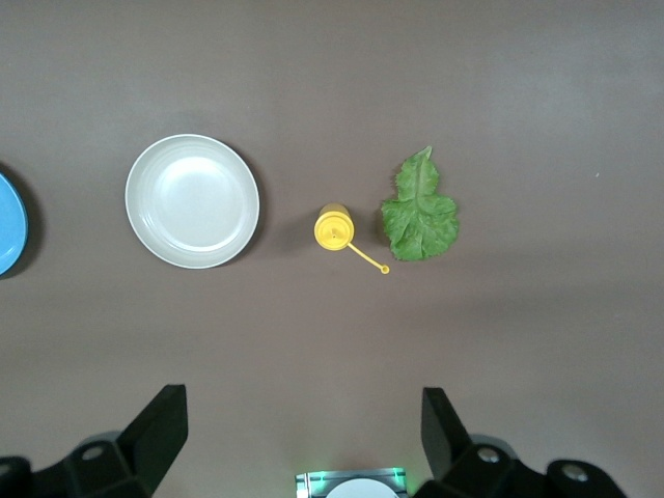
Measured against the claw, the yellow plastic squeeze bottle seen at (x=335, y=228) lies right.
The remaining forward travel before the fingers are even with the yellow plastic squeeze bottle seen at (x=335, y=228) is 0.31 meters.
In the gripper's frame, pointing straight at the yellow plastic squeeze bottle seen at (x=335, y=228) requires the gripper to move up.
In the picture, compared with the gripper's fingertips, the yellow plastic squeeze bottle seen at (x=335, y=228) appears higher.
